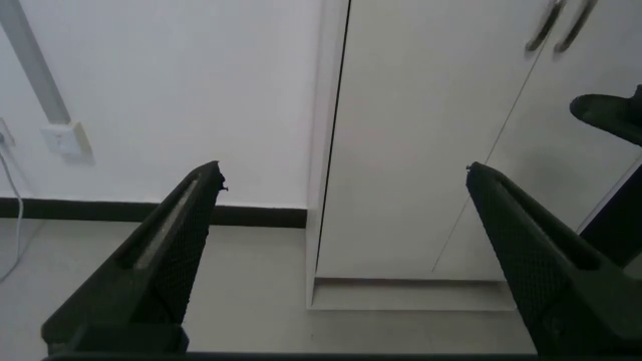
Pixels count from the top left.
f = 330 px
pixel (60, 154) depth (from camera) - 55.7 cm
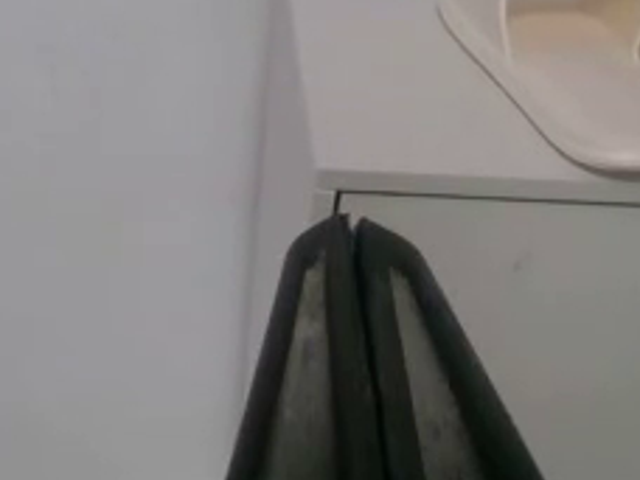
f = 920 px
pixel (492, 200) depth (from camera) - 28.0 cm
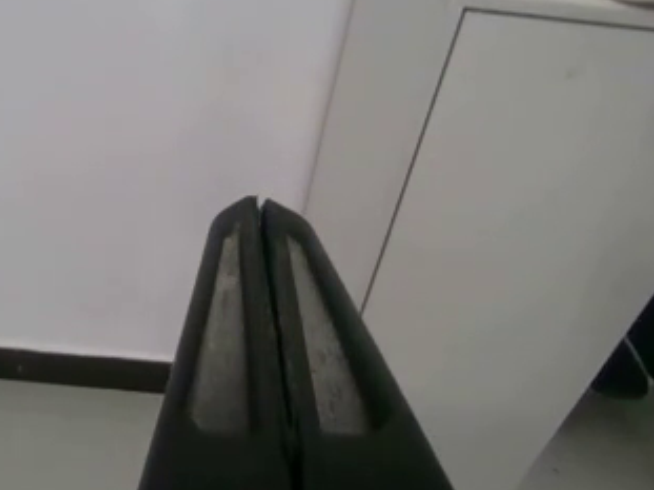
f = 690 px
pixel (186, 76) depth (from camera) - 54.9 cm
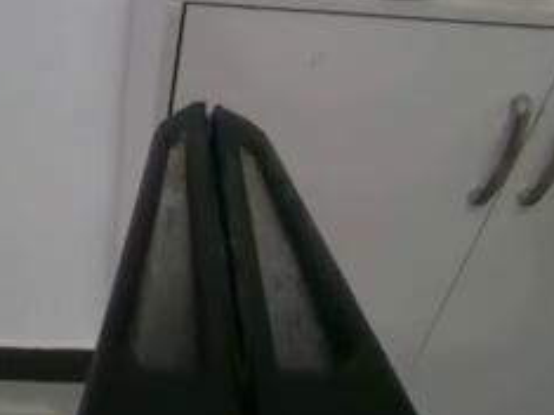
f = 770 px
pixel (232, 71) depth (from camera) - 34.2 cm
